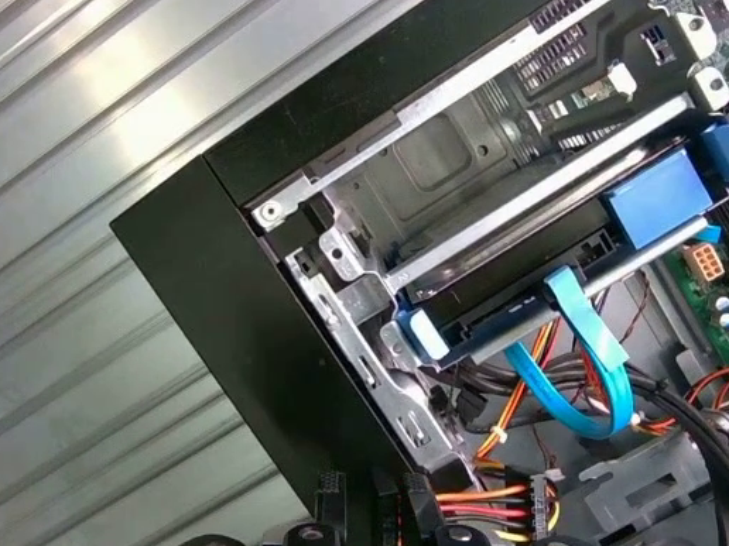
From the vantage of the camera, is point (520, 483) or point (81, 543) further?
point (81, 543)

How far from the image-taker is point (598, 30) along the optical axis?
201 millimetres

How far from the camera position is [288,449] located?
170mm

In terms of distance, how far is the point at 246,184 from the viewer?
158 millimetres

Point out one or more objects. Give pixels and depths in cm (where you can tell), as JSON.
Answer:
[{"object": "disk", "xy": [653, 202], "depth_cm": 17.5}, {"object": "thin blue cable", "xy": [619, 392]}]

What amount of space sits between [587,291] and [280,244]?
0.103 meters

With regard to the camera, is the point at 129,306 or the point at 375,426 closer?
the point at 375,426

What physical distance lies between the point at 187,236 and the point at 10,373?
273 mm

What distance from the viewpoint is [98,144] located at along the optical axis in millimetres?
331

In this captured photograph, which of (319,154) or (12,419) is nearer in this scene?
(319,154)

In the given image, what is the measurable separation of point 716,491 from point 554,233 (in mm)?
167

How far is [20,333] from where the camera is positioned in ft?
1.144

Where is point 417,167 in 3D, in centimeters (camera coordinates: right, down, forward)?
(3.0, -6.1, 32.6)

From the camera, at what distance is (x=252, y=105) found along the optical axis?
32.6cm

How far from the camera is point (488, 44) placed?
15.3 centimetres

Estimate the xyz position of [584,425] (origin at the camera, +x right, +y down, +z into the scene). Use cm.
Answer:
(8.0, 5.6, 20.6)

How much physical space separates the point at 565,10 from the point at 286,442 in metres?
0.149

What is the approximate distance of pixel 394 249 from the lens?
1.083 ft
